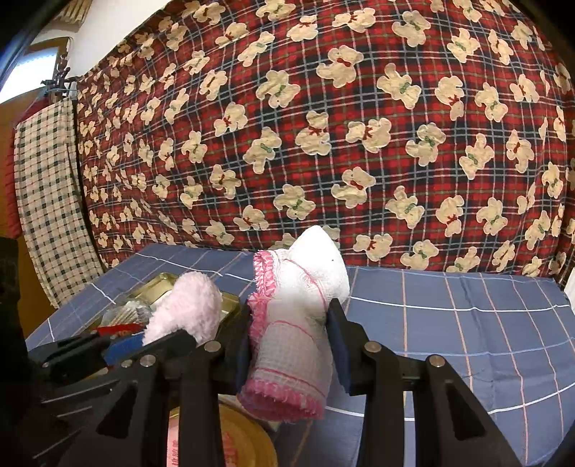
Am I right that the fluffy pale-pink sock at pixel 187,305 is closer to the camera than the spot at pixel 375,209, or not? yes
Between the spot at pixel 193,300 and the spot at pixel 342,221, what's the distance, in centimeters? 31.5 cm
How far is the spot at pixel 137,298 from me, looking through this camera, in centimeters? 30.7 cm
Is the spot at pixel 193,300 nearer the camera than the spot at pixel 421,366, or is it the reverse? the spot at pixel 421,366
At what distance from the camera does the spot at pixel 377,169 appear, in centimeters? 32.2 cm
Give me the difference in range between the spot at pixel 342,221 and the spot at pixel 428,145, the first being farther. Report lengths in centimeters. 11.4 cm
Estimate, in the real 3D scene, the distance from the spot at pixel 137,298 to the fluffy pale-pink sock at pixel 187,305. Report lengths in centimeters. 27.8 cm
